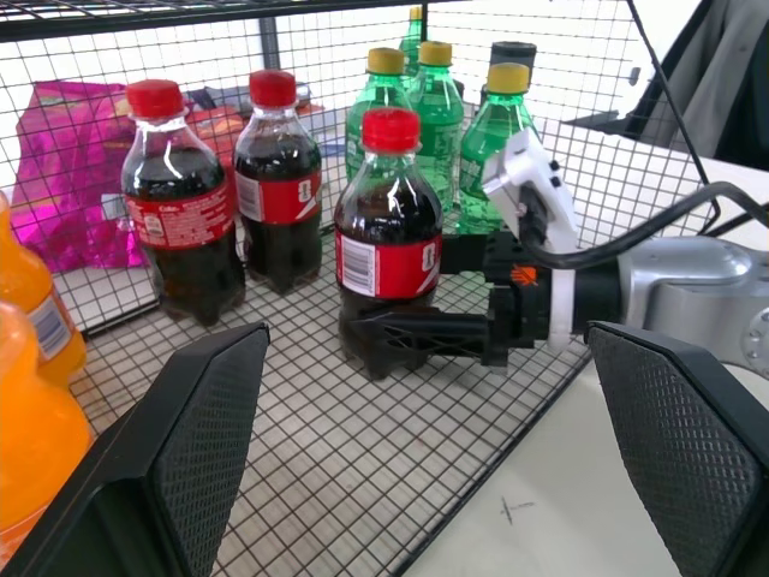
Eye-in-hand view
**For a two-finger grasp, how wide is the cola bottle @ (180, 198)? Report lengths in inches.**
2.3 inches

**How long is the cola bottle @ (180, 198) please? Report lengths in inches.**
6.0 inches

